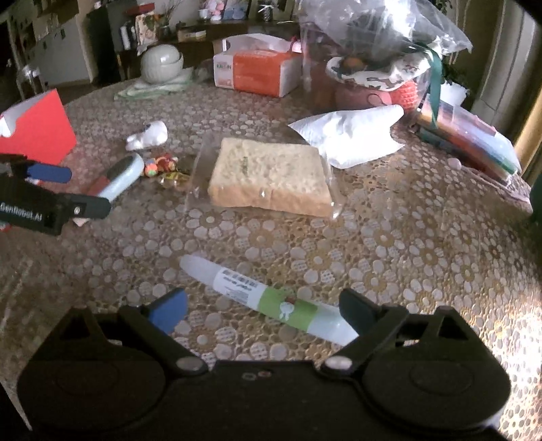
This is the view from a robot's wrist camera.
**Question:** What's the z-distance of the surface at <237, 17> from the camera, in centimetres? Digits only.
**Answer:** 137.3

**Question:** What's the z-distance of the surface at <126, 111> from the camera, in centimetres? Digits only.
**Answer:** 37.0

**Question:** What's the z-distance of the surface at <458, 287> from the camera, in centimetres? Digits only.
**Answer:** 17.6

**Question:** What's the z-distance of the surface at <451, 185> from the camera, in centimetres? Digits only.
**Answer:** 25.7

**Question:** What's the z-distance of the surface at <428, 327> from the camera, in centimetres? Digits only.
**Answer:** 6.7

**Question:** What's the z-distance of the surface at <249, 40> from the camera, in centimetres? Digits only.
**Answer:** 33.8

